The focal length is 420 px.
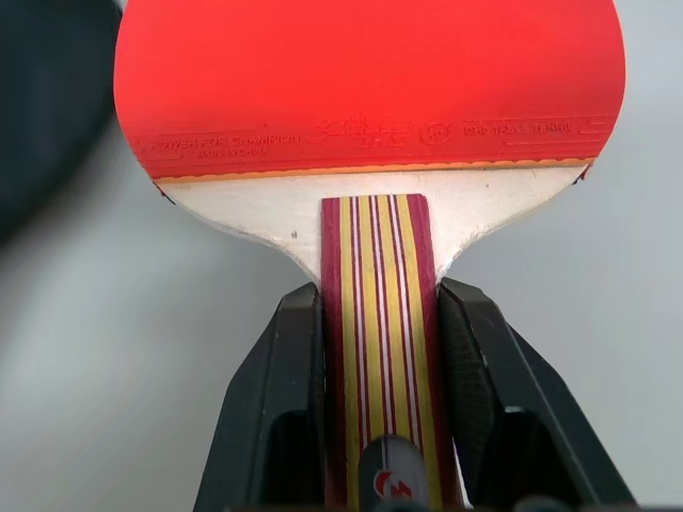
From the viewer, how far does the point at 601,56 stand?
0.11m

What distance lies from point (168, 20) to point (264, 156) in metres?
0.04

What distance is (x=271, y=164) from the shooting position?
103mm

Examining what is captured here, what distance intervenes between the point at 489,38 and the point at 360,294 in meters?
0.08

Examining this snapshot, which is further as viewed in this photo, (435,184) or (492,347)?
(435,184)

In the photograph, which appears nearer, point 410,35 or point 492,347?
point 492,347

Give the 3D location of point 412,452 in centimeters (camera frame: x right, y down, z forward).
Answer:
(1.2, 3.2, 6.8)

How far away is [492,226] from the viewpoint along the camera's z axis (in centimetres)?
9.8

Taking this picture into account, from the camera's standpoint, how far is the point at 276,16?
107mm

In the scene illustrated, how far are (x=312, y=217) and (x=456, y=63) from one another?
5.5 centimetres

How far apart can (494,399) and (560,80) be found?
89 mm

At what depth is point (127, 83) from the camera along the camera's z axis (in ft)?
0.34

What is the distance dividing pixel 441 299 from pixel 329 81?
6.2 centimetres

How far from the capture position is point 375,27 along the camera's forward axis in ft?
0.35

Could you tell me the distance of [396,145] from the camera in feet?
0.34

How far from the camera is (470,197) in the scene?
10.0cm

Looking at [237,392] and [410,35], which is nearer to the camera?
[237,392]

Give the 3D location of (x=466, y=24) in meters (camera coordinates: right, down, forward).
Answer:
(0.034, -0.060, 0.109)

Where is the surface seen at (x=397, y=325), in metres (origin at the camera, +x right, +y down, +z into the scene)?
(0.012, 0.013, 0.080)

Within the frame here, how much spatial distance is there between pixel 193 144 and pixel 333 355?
6.2 cm

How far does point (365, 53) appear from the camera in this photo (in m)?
0.11
